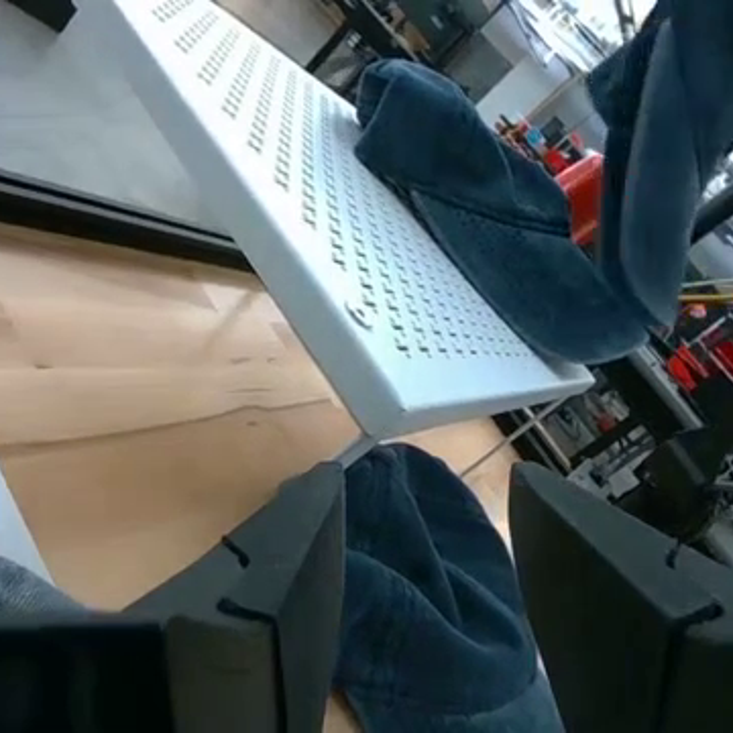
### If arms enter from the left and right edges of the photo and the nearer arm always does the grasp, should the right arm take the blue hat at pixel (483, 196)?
Yes

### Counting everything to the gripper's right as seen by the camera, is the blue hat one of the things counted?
Yes

